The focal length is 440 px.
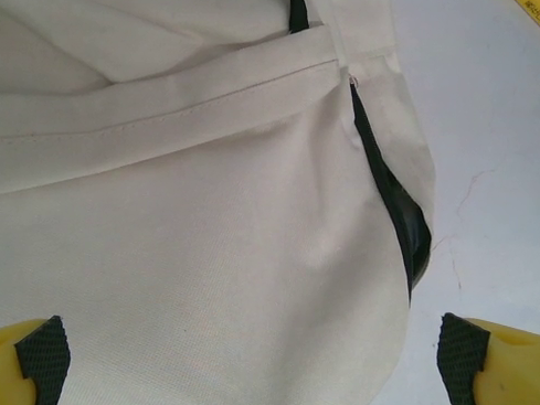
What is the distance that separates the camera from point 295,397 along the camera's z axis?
0.200 m

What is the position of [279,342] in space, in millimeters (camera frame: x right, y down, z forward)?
(4, 65, 206)

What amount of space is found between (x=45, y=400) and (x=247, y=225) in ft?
0.441

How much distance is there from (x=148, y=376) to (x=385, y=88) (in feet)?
0.689

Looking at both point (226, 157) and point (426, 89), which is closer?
point (226, 157)

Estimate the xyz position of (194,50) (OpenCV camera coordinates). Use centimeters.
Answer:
(-3.9, -8.0, 22.0)

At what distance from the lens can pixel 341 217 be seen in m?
0.241

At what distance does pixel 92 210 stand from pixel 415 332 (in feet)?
0.725

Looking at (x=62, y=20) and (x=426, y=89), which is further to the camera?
(x=426, y=89)

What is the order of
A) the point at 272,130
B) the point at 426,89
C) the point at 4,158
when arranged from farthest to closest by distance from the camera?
the point at 426,89 > the point at 272,130 > the point at 4,158

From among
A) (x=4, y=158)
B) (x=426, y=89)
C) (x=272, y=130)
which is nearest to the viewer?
(x=4, y=158)

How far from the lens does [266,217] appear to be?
220 mm

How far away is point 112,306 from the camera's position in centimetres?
17.8

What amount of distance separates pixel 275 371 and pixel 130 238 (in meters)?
0.088

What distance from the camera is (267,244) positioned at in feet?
0.710

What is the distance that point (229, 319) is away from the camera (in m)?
0.198

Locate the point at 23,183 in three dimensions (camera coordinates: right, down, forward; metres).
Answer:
(-0.102, -0.008, 0.172)

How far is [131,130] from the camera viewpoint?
19.2 cm

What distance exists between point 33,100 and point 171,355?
123 mm

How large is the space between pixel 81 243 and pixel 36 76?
0.259ft

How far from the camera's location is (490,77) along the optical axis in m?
0.325

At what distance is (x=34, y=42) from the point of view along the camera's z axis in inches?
7.36
